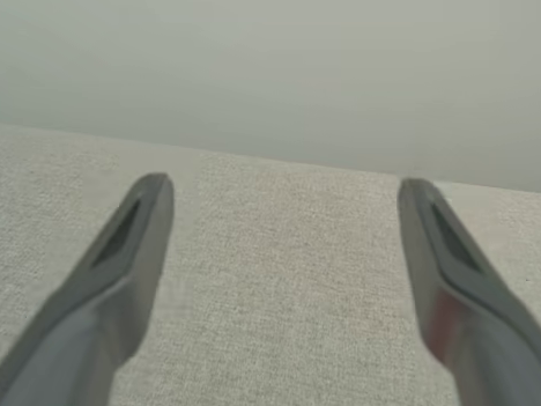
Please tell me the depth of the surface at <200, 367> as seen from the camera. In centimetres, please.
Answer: 28.5 cm
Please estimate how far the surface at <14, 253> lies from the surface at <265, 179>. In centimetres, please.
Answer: 18.6 cm
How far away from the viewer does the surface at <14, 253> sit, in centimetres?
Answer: 34.2 cm
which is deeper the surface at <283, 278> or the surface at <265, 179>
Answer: The surface at <265, 179>
